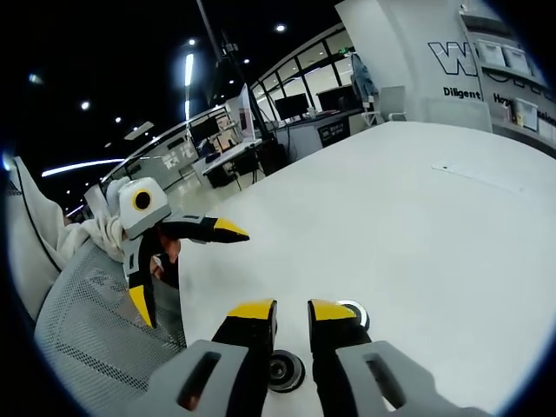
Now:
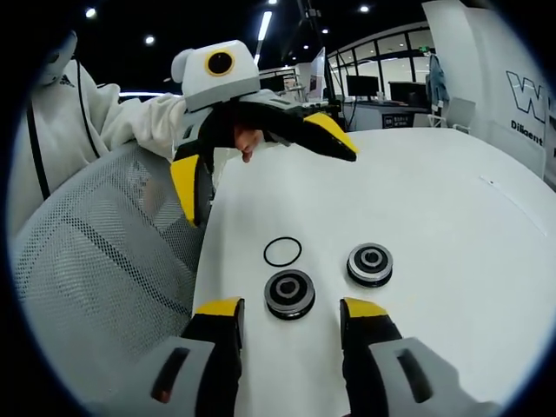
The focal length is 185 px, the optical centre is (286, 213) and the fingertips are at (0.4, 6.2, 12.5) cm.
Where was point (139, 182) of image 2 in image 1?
[107, 284]
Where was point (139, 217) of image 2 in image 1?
[117, 323]
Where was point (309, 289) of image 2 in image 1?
[296, 366]
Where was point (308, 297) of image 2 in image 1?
[297, 373]
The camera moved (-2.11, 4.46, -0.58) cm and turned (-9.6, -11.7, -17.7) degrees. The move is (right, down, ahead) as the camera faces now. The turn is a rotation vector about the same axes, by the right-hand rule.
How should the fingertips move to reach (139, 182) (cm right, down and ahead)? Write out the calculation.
Same point in image 1: (107, 284)
Lens distortion: too large to triangulate
Depth ~ 20.5 cm
Right of the camera ~ -21.8 cm
Down from the camera ~ -4.7 cm
Offset = (right, down, depth) - fingertips = (-21.8, -4.7, 20.5) - (0.4, 6.2, 12.5) = (-22.2, -10.9, 8.0) cm
Between the fingers? no
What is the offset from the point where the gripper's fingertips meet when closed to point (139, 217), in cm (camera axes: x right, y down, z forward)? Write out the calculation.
Same point in image 1: (117, 323)
Lens distortion: too large to triangulate
Depth ~ 18.5 cm
Right of the camera ~ -19.4 cm
Down from the camera ~ 0.5 cm
Offset = (right, down, depth) - fingertips = (-19.4, 0.5, 18.5) - (0.4, 6.2, 12.5) = (-19.8, -5.7, 6.0) cm
Between the fingers? no
